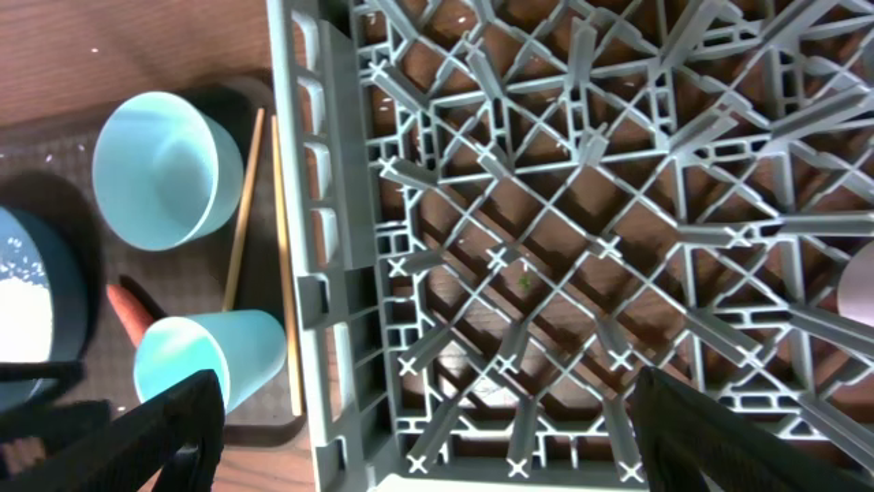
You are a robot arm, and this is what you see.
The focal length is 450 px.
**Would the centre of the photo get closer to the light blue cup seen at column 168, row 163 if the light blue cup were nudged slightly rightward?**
yes

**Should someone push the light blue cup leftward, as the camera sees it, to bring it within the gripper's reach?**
no

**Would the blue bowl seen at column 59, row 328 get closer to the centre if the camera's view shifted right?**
no

